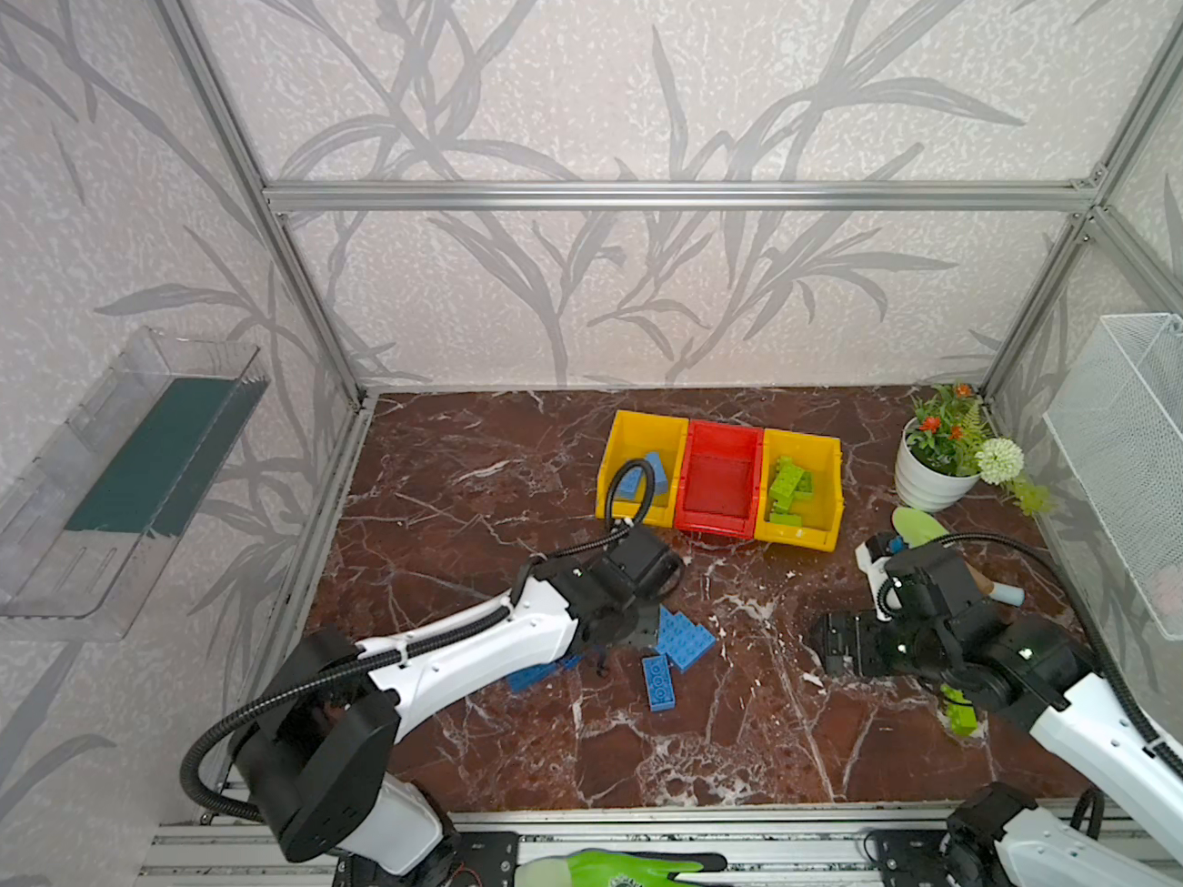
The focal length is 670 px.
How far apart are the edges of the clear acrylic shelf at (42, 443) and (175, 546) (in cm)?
17.0
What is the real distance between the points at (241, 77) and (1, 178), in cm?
34.9
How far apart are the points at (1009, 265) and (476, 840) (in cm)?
112.0
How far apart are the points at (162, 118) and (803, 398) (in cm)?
101.2
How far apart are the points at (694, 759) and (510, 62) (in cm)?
90.2
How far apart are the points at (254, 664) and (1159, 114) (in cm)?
142.7
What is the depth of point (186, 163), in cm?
83.4
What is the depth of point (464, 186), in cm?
96.2
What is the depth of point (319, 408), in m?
1.173
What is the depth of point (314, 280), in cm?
106.8
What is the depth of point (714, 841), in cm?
78.3
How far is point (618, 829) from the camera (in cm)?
78.6
